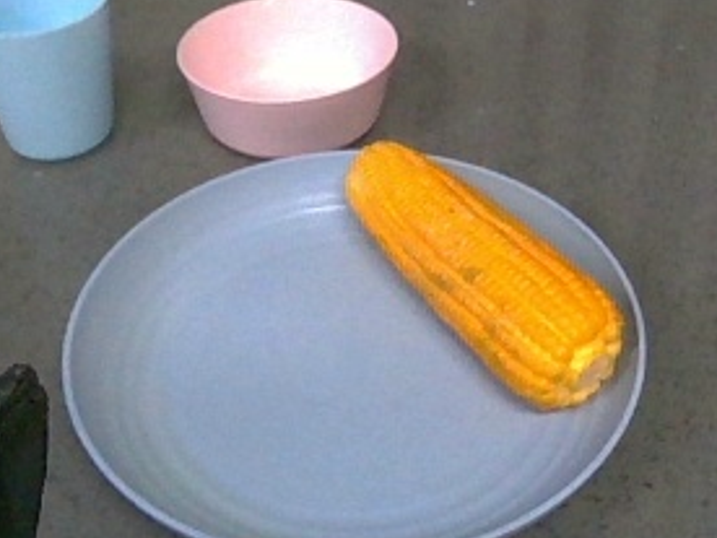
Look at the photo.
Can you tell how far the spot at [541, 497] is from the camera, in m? 0.358 m, roughly.
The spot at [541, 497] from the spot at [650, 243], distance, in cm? Around 17.6 cm.
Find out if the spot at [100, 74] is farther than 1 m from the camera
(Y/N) N.
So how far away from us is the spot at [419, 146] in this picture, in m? 0.555 m.
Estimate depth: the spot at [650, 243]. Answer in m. Estimated at 0.489 m.
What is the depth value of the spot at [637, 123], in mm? Looks like 572 mm.
